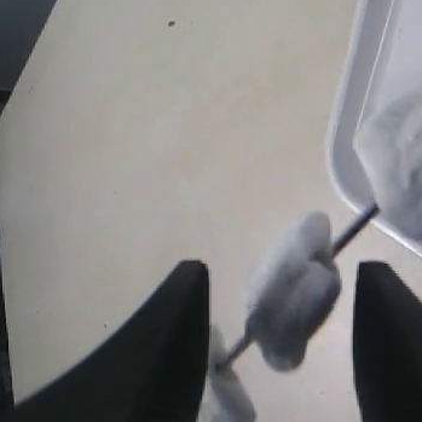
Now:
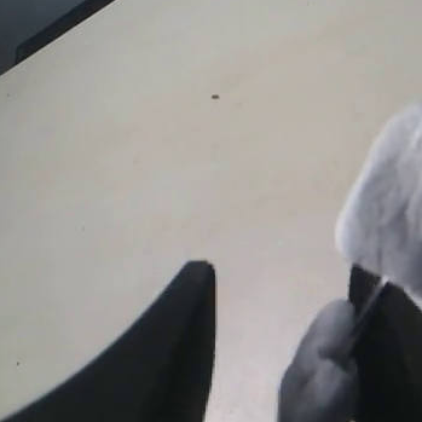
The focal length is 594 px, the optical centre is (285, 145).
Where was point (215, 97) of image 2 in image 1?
[171, 23]
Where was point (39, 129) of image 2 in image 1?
[58, 115]
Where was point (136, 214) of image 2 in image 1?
[146, 162]
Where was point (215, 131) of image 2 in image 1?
[181, 58]
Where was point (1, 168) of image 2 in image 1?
[45, 161]
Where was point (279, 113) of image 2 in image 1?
[224, 16]
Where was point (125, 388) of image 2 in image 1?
on the gripper
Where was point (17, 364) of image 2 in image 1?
[106, 325]
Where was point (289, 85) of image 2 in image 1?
out of view
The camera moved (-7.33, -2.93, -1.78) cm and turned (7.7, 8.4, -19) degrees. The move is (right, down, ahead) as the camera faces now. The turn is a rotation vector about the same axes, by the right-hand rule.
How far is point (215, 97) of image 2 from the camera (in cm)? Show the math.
Same point in image 1: (171, 23)
Lens distortion: small
Without the rotation = (171, 23) rotated by (-7.7, -8.4, 19) degrees = (117, 55)
Shift in x = 117 - 215 = -98 px
Pixels from centre = 117 - 285 = -168 px
Depth = (focal length * move right - pixels from centre * move ahead) / shift = (594 * (-7.33) - (-168) * (-1.78)) / (-98) = (-4354.02 - 299.04) / (-98) = -4653.06 / (-98) = 47.5 cm
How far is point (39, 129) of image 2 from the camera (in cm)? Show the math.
Same point in image 1: (58, 115)
Lens distortion: small
Without the rotation = (58, 115) rotated by (-7.7, -8.4, 19) degrees = (-34, 102)
Shift in x = -34 - 39 = -73 px
Pixels from centre = -34 - 285 = -319 px
Depth = (focal length * move right - pixels from centre * move ahead) / shift = (594 * (-7.33) - (-319) * (-1.78)) / (-73) = (-4354.02 - 567.82) / (-73) = -4921.84 / (-73) = 67.4 cm
